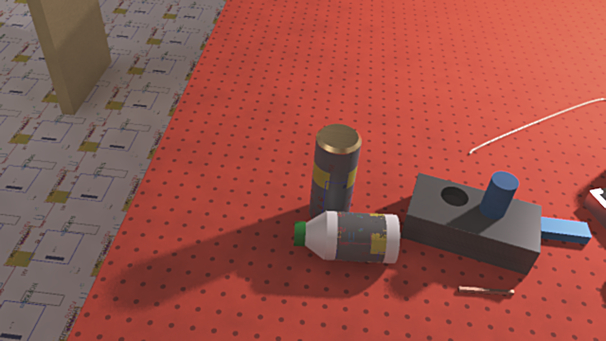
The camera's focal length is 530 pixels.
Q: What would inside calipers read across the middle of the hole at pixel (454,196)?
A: 1.4 inches.
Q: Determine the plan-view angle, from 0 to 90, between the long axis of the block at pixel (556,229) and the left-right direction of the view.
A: 7 deg.
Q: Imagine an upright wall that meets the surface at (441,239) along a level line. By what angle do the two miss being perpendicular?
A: 90 deg.
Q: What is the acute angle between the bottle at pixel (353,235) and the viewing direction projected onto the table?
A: 88 deg.
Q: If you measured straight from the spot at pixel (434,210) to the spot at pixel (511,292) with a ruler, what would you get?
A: 5.1 inches.
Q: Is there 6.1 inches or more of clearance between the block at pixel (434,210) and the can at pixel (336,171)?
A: Nope.
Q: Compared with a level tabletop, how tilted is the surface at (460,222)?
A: 0 deg.
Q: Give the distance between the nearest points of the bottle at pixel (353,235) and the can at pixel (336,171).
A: 0.2 inches.
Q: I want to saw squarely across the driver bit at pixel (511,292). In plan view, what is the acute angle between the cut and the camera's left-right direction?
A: 89 deg.
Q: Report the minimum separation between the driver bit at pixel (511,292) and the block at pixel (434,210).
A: 1.2 inches.
